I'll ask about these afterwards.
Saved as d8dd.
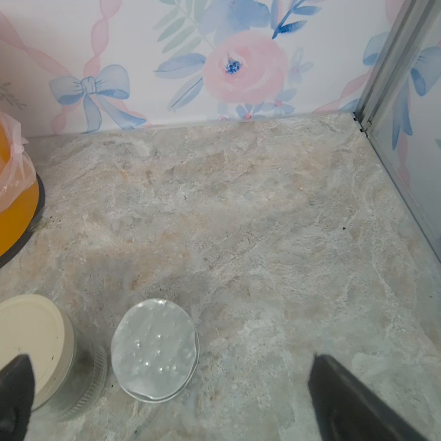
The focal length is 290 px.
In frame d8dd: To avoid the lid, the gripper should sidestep right.
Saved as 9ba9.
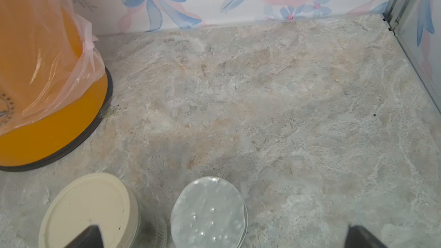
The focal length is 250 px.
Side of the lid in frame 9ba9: left.
